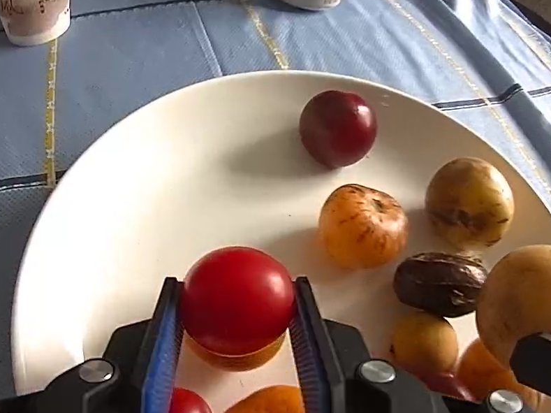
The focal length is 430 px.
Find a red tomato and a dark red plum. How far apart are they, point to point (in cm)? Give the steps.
Red tomato: pixel (238, 300), depth ≈ 10.4 cm
Dark red plum: pixel (337, 128), depth ≈ 20.3 cm
Difference across the image ≈ 7.4 cm
Depth difference = 20.3 - 10.4 = 9.9 cm
Straight-line distance = √(difference across the image² + depth difference²) = √(7.4² + 9.9²) = 12.4 cm
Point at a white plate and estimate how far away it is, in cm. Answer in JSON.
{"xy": [130, 214], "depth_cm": 18.2}
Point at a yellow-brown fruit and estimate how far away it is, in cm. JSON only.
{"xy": [470, 202], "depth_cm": 17.5}
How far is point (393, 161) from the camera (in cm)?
22.8
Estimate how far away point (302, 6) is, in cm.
33.7
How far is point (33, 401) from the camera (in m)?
0.075
